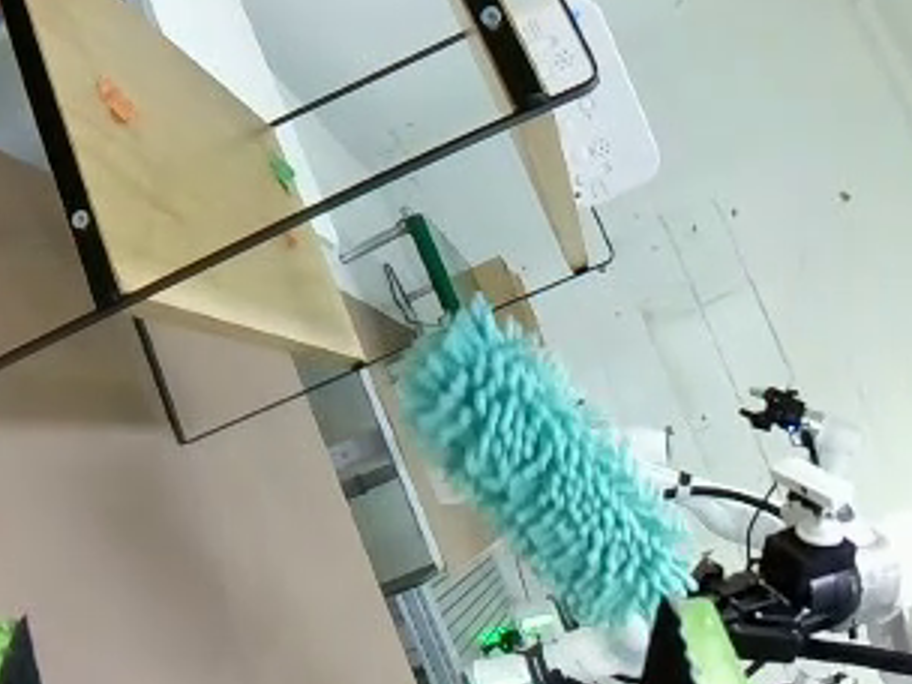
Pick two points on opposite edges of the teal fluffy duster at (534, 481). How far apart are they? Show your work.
Physical size ~ 9.0 cm
Edges: (491, 517), (597, 429)
Size in pixels = sqrt((597 - 491)**2 + (517 - 429)**2) = 138 px
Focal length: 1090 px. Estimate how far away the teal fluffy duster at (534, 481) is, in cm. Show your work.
Depth = focal length * physical size / size in pixels = 1090 * 9.0 / 138 = 71.1 cm
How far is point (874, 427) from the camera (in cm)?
348.6
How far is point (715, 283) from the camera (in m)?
3.71
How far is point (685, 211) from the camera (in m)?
3.76
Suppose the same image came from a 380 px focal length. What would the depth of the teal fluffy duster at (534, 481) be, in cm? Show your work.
Depth = focal length * physical size / size in pixels = 380 * 9.0 / 138 = 24.8 cm
